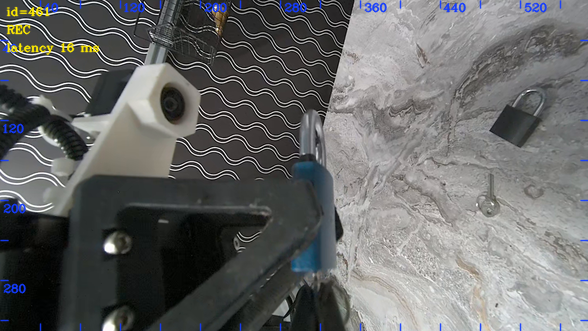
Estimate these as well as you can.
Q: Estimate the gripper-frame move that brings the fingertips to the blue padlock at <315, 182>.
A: Approximately 0.000m to the right, 0.035m up and 0.018m forward.
